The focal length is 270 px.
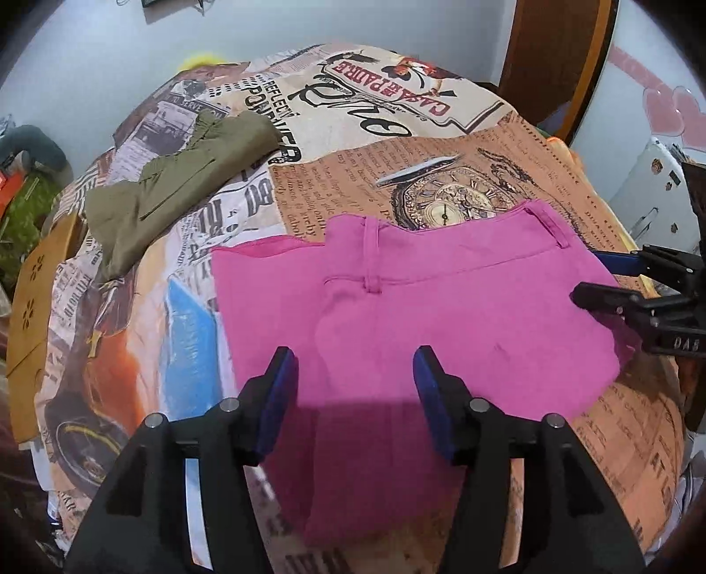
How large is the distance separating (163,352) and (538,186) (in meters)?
0.424

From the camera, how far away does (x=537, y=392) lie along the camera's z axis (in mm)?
111

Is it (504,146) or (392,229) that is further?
(504,146)

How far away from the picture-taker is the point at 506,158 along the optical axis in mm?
294

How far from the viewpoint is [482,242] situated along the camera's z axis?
0.571ft

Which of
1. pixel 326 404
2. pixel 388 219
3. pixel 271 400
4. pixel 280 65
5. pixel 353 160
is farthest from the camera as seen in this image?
pixel 280 65

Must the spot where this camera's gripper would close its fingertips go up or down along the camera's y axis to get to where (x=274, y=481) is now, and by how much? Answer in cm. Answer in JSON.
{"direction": "down", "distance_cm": 4.9}

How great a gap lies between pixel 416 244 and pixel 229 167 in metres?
0.215

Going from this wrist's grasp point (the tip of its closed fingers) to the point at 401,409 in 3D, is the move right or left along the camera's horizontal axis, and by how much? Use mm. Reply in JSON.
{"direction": "right", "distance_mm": 21}

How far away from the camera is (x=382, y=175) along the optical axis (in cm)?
27.1

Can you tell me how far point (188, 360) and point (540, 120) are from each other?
91.97 inches

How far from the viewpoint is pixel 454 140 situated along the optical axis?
0.318 metres

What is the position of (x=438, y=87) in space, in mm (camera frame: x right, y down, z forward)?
(147, -343, 366)

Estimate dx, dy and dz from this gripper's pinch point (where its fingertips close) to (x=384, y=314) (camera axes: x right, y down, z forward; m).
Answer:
(0.015, -0.019, 0.006)

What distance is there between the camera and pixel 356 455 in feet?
0.317

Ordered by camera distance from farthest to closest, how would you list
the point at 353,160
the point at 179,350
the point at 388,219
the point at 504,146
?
the point at 504,146 → the point at 353,160 → the point at 388,219 → the point at 179,350

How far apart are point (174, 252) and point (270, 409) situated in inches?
8.86

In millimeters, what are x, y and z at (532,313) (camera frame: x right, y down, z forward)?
(108, 18, 139)

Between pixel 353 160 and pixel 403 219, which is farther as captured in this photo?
pixel 353 160

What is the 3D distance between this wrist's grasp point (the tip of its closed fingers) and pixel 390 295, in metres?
0.037

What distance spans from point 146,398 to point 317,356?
0.141 metres

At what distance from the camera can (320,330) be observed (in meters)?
0.132

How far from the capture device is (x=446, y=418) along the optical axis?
7.3 cm

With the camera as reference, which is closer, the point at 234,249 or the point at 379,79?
the point at 234,249

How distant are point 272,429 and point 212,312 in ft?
0.372

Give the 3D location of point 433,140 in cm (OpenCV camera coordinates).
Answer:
(10.3, -18.7, 30.7)

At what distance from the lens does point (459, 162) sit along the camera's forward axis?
0.898 feet
